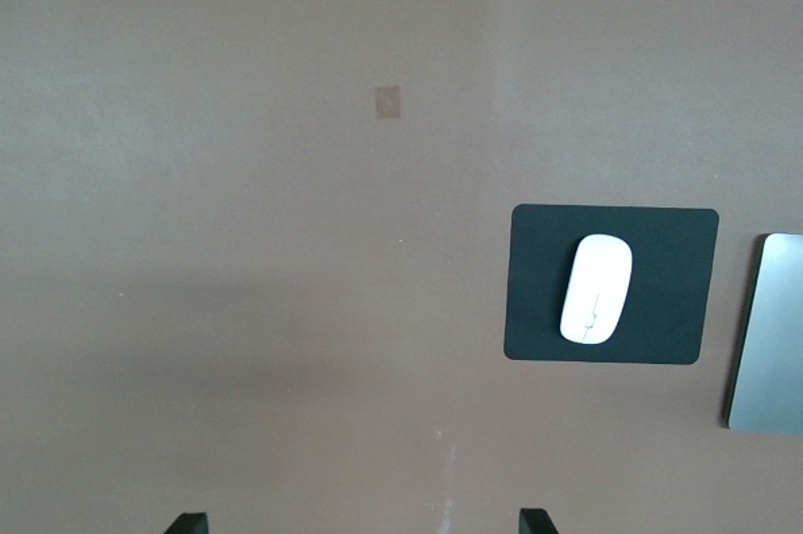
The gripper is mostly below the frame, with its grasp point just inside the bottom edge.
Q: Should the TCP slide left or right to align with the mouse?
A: In the photo, the mouse is found to the right of the gripper.
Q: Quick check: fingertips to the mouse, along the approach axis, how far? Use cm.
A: The gripper's remaining advance to be level with the mouse is 36.7 centimetres.
